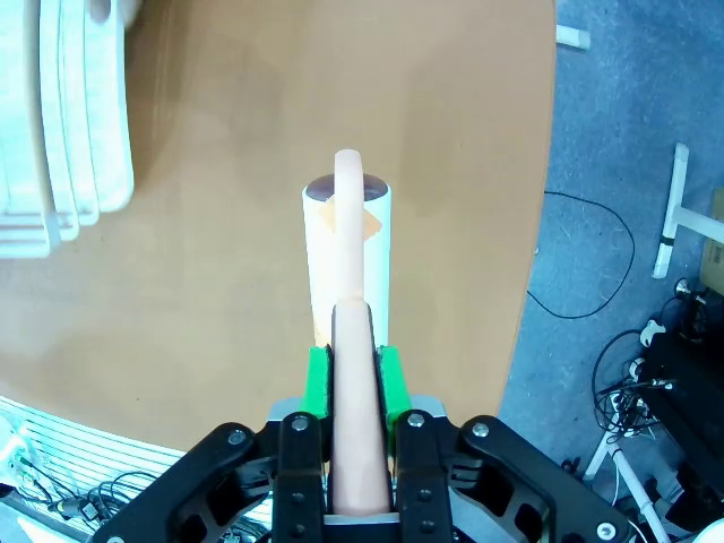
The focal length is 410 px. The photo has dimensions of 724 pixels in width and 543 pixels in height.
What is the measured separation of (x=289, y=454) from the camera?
0.101 metres

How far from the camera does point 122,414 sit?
485mm

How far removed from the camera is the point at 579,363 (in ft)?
4.452

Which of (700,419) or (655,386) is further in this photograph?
(655,386)

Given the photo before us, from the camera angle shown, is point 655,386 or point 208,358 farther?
point 655,386

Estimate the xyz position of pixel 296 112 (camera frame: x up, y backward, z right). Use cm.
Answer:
(15.4, -35.6, -6.1)

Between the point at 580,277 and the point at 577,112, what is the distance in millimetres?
546

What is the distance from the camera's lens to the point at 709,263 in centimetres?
118.2

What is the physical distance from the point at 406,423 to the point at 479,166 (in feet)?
0.996

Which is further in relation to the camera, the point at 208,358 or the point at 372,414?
the point at 208,358

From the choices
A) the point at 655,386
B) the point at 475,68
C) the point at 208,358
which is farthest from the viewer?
the point at 655,386

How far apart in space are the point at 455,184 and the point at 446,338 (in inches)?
6.17

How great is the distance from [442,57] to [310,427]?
340 mm

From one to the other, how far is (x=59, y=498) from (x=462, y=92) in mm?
1156

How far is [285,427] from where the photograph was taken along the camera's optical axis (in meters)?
0.111

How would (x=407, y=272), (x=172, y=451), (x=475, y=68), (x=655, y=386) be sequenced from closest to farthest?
(x=475, y=68) < (x=407, y=272) < (x=172, y=451) < (x=655, y=386)

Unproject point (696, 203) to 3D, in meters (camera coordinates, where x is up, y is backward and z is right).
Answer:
(0.280, -1.141, 1.231)

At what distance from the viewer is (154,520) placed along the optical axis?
2.99 inches

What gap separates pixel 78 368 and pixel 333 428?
1.718 ft

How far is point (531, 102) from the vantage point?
13.32 inches

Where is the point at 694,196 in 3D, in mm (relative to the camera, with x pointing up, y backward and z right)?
(303, -1134, 1213)

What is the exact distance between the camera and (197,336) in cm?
43.6

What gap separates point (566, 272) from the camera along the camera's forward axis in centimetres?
125.4
